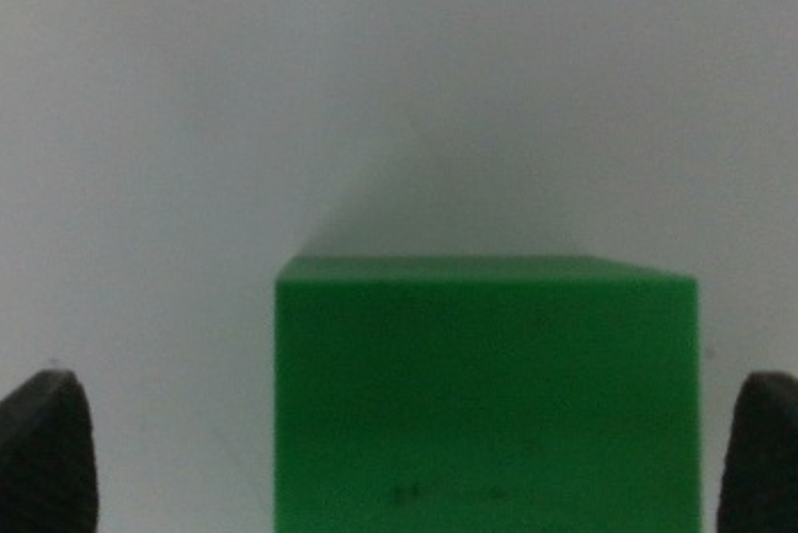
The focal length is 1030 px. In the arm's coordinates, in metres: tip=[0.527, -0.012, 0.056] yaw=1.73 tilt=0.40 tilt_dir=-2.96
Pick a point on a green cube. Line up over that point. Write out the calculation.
Green cube: at (488, 424)
Spot straight below the gripper: (409, 454)
Error right in the picture: about 0.009 m
Error up in the picture: about 0.004 m
Picture right, in the arm's axes = (cos(yaw), sin(yaw)) = (cos(1.73), sin(1.73)) = (-0.159, 0.987)
Picture up, in the arm's axes = (-sin(yaw), cos(yaw)) = (-0.987, -0.159)
Move = error right * picture right + error up * picture up = 0.009 * (-0.159, 0.987) + 0.004 * (-0.987, -0.159) = (-0.005, 0.008) m
Target = tip + move = (0.527, -0.012) + (-0.005, 0.008) = (0.522, -0.004) m
Length of the move = sqrt((-0.005)^2 + 0.008^2) = 0.009 m
Lined up to begin with (within 0.02 m)? 0.009 < 0.02, so yes
